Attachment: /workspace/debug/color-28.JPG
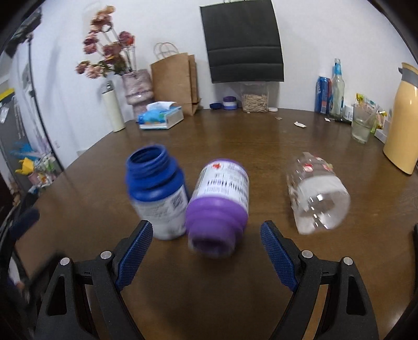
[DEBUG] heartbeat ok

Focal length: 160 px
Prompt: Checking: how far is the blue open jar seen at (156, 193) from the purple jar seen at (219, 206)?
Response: 5.7cm

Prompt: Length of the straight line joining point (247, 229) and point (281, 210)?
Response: 5.4cm

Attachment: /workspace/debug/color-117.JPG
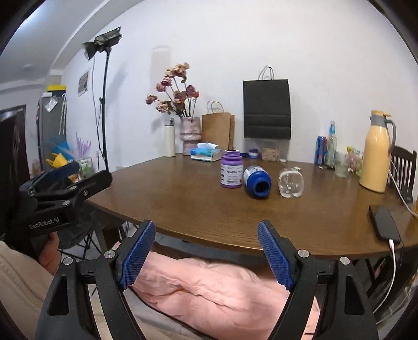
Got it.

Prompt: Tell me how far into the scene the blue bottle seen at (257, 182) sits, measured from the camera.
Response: 34.0cm

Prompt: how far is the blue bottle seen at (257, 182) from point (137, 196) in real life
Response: 29.1cm

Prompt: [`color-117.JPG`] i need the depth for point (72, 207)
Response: 8.7cm

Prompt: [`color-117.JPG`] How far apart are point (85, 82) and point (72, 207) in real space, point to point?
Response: 222.4cm

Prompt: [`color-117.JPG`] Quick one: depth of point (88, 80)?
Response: 130.3cm

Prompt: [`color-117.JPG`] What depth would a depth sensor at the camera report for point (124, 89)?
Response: 114.8cm

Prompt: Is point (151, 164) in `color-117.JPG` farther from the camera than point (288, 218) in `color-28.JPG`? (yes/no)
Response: yes

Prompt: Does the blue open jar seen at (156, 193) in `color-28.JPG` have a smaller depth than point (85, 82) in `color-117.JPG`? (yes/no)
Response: yes

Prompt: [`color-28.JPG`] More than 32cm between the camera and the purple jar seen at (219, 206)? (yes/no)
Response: no

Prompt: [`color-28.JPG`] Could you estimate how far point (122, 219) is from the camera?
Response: 21.2cm

